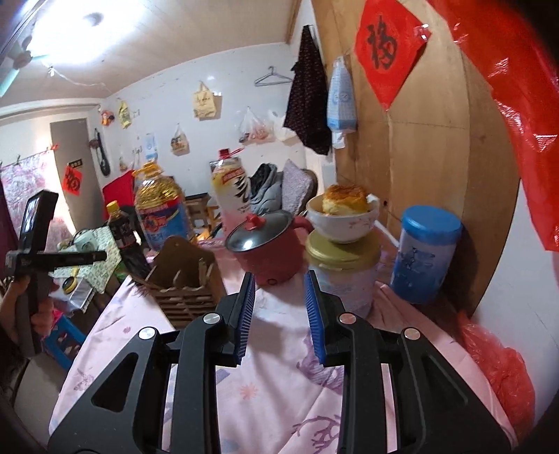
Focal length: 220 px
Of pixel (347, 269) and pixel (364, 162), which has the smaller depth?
pixel (347, 269)
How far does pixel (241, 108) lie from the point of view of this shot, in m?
2.205
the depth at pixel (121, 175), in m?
2.385
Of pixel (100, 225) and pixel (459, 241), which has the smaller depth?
pixel (459, 241)
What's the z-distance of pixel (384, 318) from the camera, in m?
0.348
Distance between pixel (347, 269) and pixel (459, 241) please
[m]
0.268
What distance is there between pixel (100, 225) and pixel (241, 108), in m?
2.533
